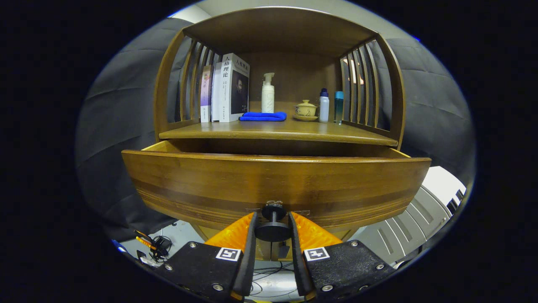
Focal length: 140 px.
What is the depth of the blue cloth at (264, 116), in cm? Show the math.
Real size ~ 14.0 cm
Edges: (241, 116), (286, 116)
Apparent size = 286 - 241 = 45 px
Distance from the camera = focal length * real size / apparent size = 140 * 14.0 / 45 = 43.6 cm
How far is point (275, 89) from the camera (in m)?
0.510
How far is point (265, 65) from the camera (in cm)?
46.6
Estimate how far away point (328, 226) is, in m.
0.150
